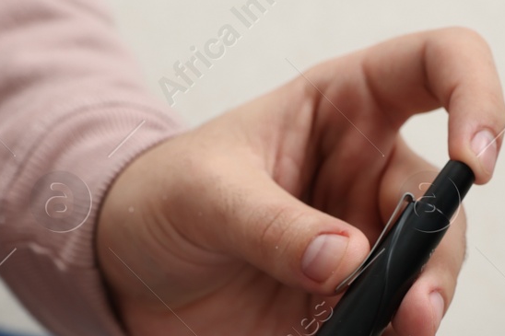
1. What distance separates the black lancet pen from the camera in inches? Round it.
About 15 inches.
